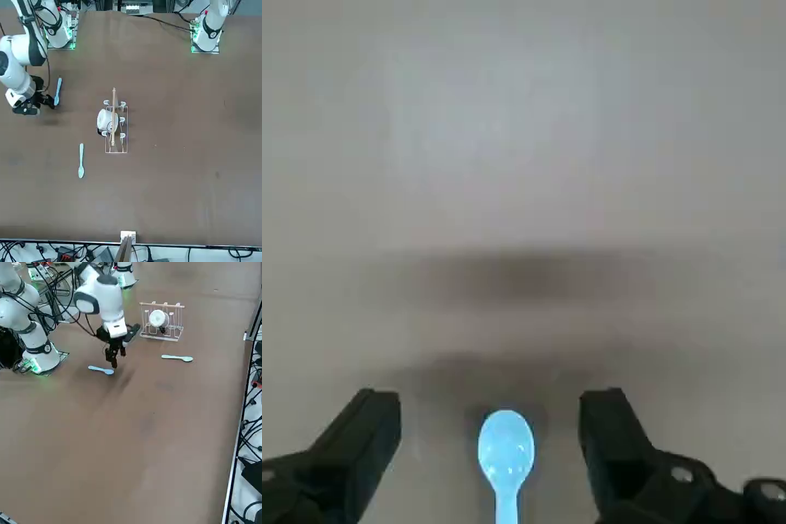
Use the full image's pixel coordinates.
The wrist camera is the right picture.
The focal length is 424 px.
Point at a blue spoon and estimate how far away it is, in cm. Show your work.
Pixel: (507, 447)
Edge pixels: (479, 466), (532, 466)
Span in the image = 532 - 479 = 53 px
True span ≈ 3.1 cm
Depth = focal length * true span / span in the image = 424 * 3.1 / 53 = 24.8 cm
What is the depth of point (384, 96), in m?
0.216
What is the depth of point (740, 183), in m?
0.224
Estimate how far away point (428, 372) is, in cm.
24.4
